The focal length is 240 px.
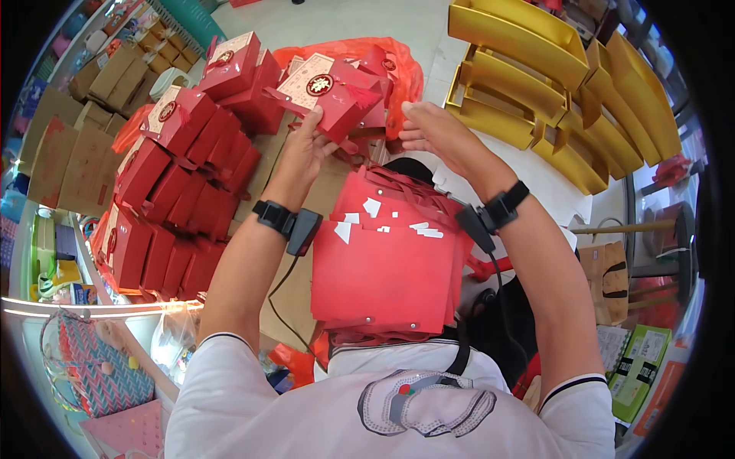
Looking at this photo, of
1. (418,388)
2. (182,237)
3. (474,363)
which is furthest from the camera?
(182,237)

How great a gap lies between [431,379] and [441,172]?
314 millimetres

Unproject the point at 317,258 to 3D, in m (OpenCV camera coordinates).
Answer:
(-0.061, 0.053, 0.403)

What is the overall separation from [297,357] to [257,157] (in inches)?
24.62

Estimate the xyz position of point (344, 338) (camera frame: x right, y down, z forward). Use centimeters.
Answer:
(-1.5, 19.7, 38.7)

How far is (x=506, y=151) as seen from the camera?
1.140 ft

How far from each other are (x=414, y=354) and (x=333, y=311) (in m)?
0.152

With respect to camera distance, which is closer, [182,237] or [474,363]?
[474,363]

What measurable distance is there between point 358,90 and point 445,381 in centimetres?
45.5

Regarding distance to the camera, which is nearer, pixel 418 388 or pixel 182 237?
pixel 418 388

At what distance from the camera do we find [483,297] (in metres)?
0.719

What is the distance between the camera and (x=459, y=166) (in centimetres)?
26.7

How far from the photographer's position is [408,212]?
376mm

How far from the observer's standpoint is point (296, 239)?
0.330 m

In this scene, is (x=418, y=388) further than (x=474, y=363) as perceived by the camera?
No

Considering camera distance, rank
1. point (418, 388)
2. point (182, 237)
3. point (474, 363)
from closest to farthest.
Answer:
1. point (418, 388)
2. point (474, 363)
3. point (182, 237)

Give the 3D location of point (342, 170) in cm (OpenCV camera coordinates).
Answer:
(-2.6, -14.2, 57.6)

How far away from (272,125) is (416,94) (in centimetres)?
49.2

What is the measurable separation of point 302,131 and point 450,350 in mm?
410

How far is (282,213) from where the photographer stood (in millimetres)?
326

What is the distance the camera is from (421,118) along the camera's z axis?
0.275m

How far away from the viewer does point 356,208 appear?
0.395 m

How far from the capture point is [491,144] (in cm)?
35.5
